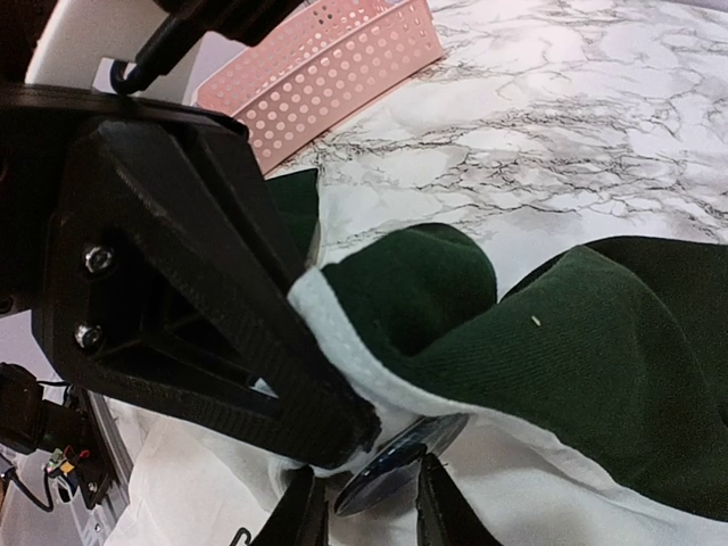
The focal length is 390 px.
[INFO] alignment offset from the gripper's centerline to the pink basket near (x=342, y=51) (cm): left: 2 and up: 14
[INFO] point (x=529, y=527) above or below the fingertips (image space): below
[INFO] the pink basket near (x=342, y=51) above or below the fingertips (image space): above
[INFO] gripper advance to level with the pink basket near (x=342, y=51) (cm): 33
